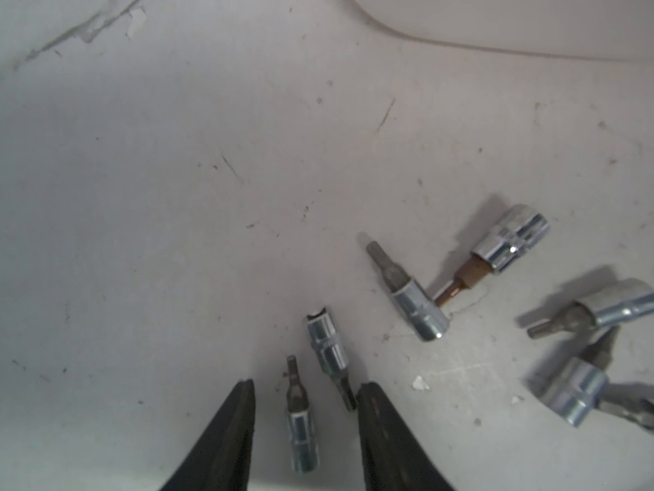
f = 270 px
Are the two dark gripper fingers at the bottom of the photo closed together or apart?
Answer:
Apart
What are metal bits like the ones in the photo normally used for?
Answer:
They are fitted to a ratchet or driver to turn screws and bolts.
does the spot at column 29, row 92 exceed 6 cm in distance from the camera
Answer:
Yes.
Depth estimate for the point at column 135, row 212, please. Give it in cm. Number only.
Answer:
9.7
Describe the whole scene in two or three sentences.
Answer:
Several small silver socket bits are scattered over a scuffed, pale surface, mostly towards the centre and right. Two dark gripper fingers reach in from the bottom edge, and part of a smooth white object shows at the top right.
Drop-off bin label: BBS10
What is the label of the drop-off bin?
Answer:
The drop-off bin is labelled BBS10.
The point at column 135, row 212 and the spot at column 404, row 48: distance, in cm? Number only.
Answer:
10.9
